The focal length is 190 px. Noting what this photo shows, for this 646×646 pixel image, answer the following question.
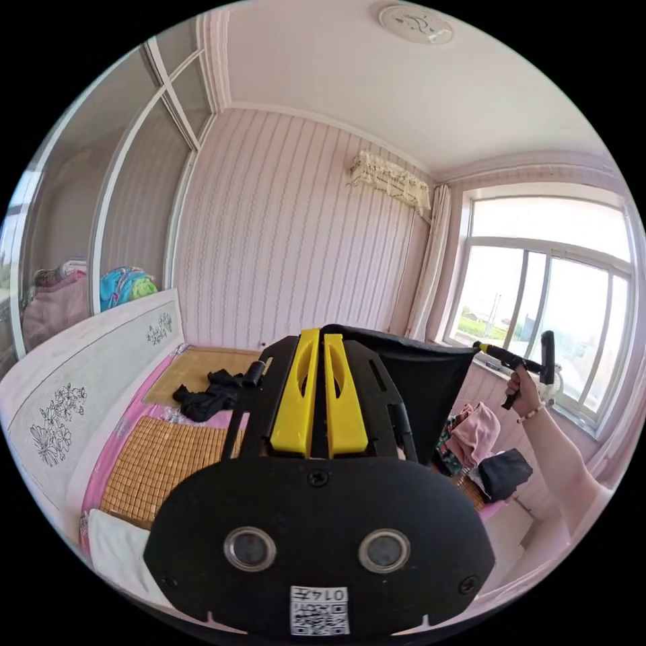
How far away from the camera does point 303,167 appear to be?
4.712ft

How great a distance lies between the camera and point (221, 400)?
1.017 meters

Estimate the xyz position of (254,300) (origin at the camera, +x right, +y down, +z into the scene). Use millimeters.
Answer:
(-672, -282, 1734)

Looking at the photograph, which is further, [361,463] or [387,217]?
[387,217]

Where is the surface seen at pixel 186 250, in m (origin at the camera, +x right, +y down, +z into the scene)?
(-1.279, -0.733, 1.388)

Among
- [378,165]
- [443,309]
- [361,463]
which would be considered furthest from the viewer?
[443,309]

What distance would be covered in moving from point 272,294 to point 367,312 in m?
1.084

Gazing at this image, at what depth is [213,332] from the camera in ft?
5.566

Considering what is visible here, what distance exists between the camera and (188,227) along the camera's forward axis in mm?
1328

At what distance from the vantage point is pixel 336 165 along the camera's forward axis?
1.503 metres

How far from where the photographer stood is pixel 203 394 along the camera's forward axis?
100.4 centimetres

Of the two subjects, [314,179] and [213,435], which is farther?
[314,179]

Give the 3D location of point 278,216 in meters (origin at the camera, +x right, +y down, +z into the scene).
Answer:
(-0.425, -1.053, 1.549)

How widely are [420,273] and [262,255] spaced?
6.190 feet

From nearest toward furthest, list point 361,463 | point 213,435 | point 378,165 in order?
point 361,463 < point 213,435 < point 378,165

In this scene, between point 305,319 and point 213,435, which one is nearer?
point 213,435

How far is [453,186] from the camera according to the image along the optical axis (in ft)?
5.356

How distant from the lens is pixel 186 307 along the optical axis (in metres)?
1.540

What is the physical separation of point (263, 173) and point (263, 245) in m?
0.726

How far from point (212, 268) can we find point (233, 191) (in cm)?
74.7

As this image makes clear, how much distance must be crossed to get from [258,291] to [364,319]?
47.99 inches

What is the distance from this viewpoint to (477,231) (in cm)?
167.3

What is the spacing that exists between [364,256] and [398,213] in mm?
703
